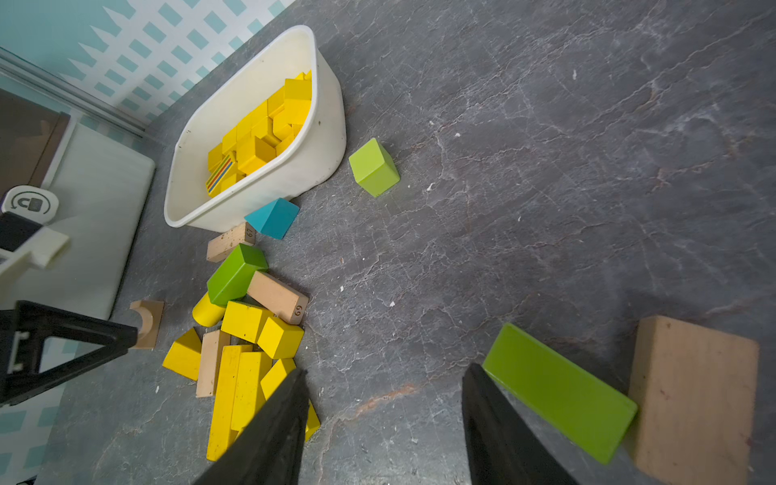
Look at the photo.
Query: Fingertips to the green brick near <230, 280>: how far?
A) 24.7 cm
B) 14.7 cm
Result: A
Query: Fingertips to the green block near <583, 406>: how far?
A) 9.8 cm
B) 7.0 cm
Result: A
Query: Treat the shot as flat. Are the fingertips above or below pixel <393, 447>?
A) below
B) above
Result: B
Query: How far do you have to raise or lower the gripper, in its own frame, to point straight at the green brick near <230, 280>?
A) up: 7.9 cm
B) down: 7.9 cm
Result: B
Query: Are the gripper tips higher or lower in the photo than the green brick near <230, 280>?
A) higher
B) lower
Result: B
